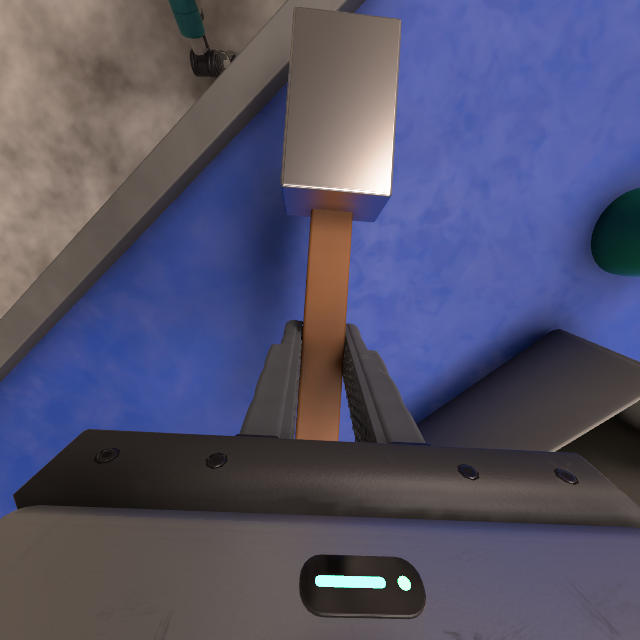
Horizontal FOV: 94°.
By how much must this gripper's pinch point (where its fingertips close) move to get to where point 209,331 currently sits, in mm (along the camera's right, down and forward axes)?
(-127, 0, 128)

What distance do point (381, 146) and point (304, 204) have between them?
51mm

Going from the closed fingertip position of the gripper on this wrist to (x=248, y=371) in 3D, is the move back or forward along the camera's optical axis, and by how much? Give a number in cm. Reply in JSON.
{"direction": "forward", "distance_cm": 14.5}

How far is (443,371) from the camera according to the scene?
35.9 cm

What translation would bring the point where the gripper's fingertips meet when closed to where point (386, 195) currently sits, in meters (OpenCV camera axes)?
(0.035, -0.079, -0.050)

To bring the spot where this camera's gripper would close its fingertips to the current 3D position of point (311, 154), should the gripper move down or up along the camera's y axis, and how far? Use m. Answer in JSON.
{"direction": "up", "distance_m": 0.100}

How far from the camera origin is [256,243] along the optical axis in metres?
0.308

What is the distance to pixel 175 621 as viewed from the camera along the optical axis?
39mm

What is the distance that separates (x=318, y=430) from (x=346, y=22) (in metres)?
0.227

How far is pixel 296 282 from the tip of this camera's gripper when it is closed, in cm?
12.8

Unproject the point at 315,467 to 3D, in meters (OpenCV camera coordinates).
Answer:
(-0.001, 0.034, 0.067)

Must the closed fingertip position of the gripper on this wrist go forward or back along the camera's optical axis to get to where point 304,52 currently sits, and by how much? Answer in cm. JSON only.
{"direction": "back", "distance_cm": 5.0}

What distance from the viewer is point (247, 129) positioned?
27.7 centimetres

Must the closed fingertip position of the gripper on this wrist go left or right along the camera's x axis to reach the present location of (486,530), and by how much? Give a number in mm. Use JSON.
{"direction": "right", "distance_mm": 31}

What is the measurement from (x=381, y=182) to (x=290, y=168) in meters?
0.049

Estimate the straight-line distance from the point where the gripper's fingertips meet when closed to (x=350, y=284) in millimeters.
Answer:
131

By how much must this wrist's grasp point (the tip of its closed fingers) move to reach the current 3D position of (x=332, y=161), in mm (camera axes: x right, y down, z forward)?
(6, -96, -52)

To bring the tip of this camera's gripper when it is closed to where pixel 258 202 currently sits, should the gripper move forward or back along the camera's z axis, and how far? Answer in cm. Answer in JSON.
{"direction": "forward", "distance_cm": 8.8}

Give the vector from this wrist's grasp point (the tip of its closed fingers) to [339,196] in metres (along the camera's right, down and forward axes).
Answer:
(0.010, -0.080, -0.046)

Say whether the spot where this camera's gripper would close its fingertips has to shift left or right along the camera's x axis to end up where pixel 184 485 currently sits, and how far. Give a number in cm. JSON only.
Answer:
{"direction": "left", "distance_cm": 2.8}
